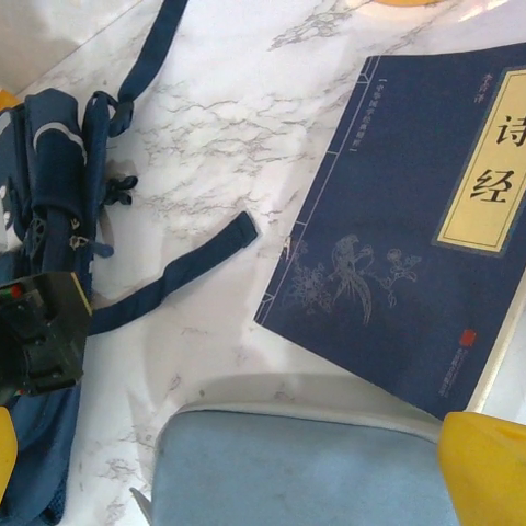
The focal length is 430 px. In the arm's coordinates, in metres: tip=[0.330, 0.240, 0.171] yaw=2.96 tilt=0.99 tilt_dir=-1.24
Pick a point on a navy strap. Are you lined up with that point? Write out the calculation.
Navy strap: pixel (238, 235)
Going straight down, the gripper lands at: (399, 437)
Gap right in the picture: about -0.101 m
Gap up in the picture: about 0.136 m
Picture right, in the arm's axes = (cos(yaw), sin(yaw)) = (cos(2.96), sin(2.96)) = (-0.984, 0.181)
Picture up, in the arm's axes = (-sin(yaw), cos(yaw)) = (-0.181, -0.984)
Move = gap right * picture right + gap up * picture up = -0.101 * (-0.984, 0.181) + 0.136 * (-0.181, -0.984) = (0.075, -0.152) m
Goal = tip + move = (0.330, 0.240) + (0.075, -0.152) = (0.405, 0.088) m
Distance to move = sqrt(0.075^2 + (-0.152)^2) = 0.169 m
Lined up (within 0.02 m)? 0.169 >= 0.02, so no
